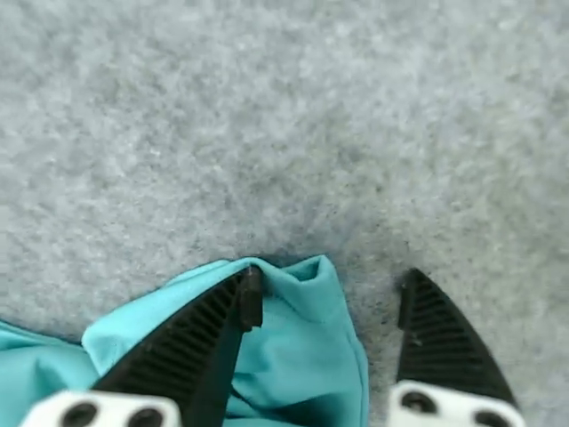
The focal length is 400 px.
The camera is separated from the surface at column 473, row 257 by 0.109 m.
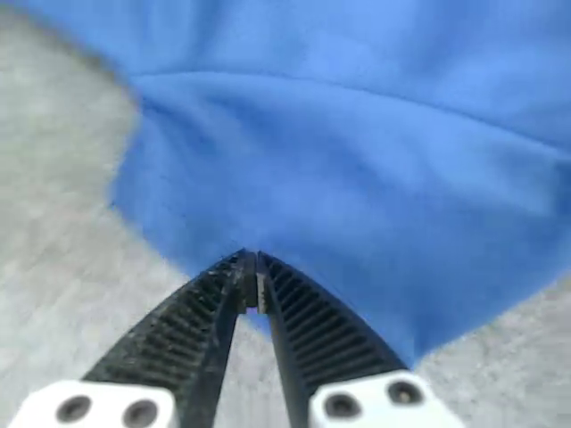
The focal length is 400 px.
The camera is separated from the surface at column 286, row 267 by 0.125 m.
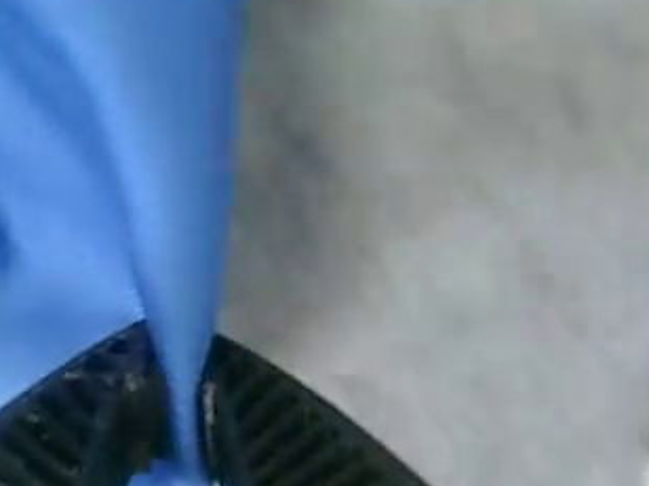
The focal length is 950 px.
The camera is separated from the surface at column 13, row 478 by 0.099 m.
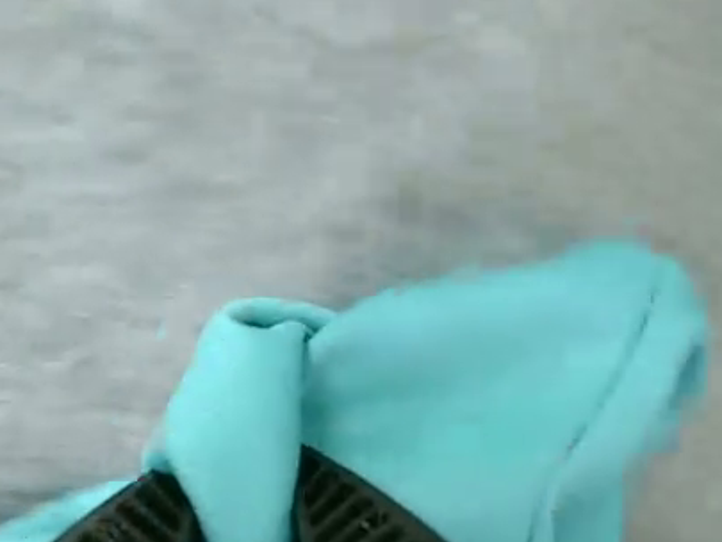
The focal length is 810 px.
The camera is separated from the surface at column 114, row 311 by 0.167 m.
